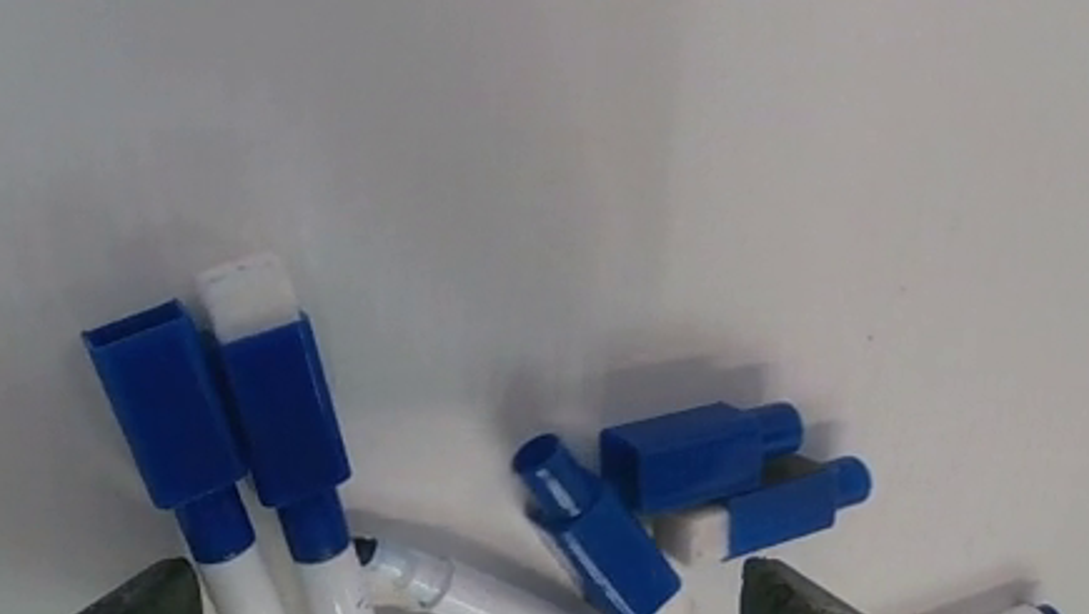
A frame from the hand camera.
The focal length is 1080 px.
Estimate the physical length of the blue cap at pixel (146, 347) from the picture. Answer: 3.4 centimeters
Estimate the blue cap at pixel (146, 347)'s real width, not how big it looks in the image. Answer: 1.2 centimeters
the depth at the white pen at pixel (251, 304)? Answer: 13.6 centimeters
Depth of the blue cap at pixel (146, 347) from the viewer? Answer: 12.8 centimeters
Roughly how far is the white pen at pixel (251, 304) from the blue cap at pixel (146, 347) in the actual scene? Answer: 1.5 centimeters
